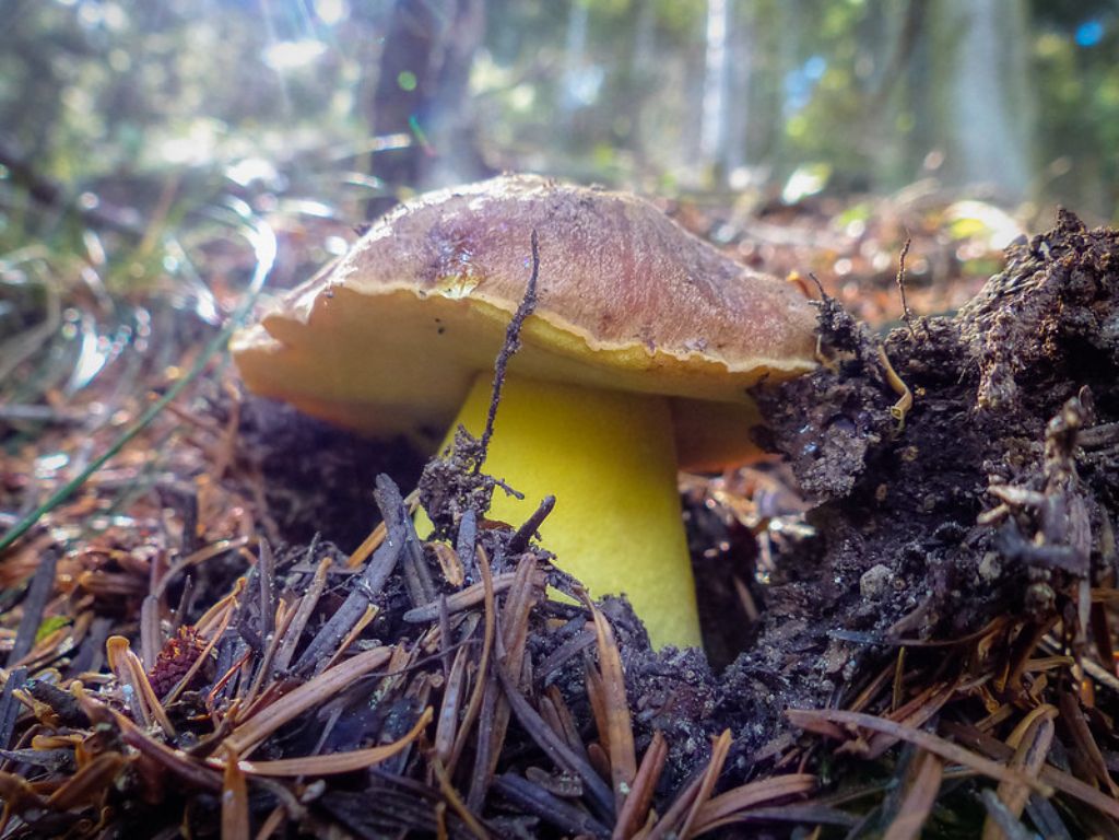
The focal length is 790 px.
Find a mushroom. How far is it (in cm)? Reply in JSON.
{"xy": [572, 373], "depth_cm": 12.7}
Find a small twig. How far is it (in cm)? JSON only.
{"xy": [510, 351], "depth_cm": 10.7}
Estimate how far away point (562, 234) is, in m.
0.11
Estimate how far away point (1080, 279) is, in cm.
10.7
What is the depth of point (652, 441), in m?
0.14
